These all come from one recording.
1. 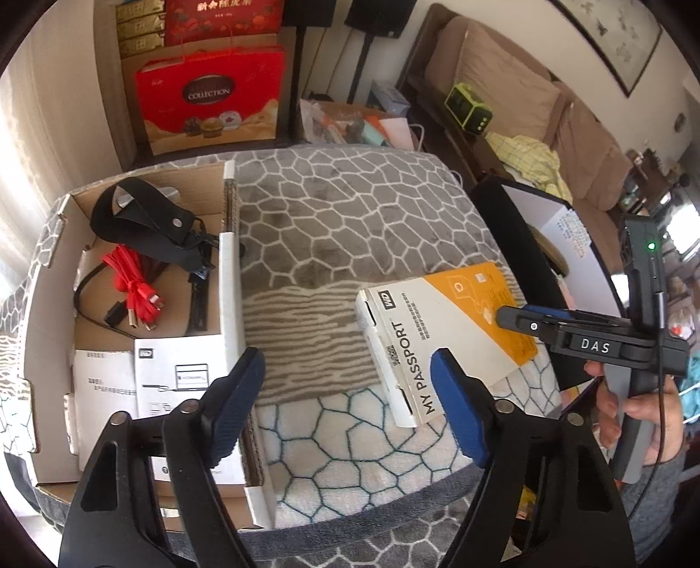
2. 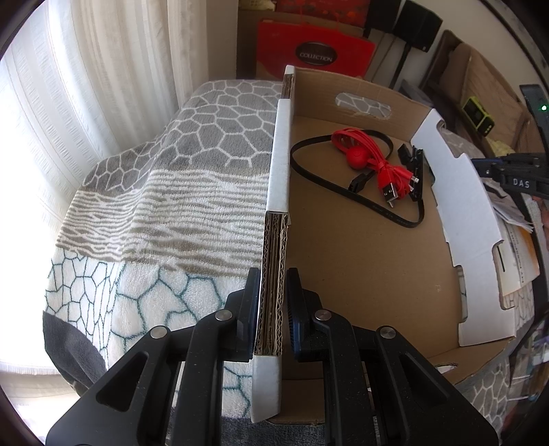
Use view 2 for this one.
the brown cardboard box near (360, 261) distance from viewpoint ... 13.9cm
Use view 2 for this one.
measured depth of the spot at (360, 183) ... 15.9cm
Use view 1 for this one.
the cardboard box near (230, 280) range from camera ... 14.2cm
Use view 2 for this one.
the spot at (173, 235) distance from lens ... 14.3cm
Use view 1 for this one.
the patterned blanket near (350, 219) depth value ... 27.2cm
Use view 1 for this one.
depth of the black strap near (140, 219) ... 16.2cm
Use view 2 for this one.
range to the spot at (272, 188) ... 9.0cm
